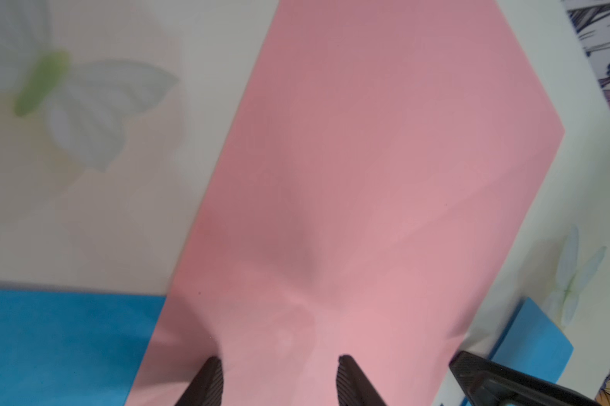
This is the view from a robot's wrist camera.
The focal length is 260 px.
Question: To increase the distance from the blue paper at pixel (31, 360), which vertical direction in the image should the gripper take?
Answer: down

Question: Would the gripper be described as being to the right of the blue paper at pixel (31, 360)?
Answer: Yes.

